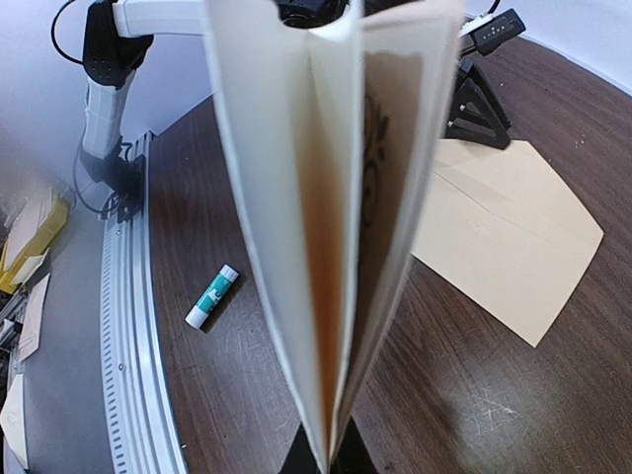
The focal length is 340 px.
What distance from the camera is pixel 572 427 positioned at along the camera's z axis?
17.6 centimetres

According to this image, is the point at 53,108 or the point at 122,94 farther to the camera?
the point at 53,108

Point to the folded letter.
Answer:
[296, 168]

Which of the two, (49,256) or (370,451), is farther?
(49,256)

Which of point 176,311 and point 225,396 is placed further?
point 176,311

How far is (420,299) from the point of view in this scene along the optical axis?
286 millimetres

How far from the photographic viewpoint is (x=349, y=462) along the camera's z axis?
6.0cm

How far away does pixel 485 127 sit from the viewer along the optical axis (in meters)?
0.308

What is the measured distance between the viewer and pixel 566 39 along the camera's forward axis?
0.357 metres

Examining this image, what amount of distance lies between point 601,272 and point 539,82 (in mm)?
281

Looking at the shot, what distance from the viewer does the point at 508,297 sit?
0.252 metres

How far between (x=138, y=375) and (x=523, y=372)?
0.428 meters

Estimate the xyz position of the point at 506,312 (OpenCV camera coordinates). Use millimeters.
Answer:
(155, 65, 247)

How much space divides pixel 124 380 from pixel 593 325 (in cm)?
52.6

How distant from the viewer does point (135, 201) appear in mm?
585

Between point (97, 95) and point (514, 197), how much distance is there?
0.521 metres

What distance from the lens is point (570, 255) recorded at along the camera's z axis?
0.244 meters

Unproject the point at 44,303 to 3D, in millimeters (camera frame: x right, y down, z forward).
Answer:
(-625, 156, 570)
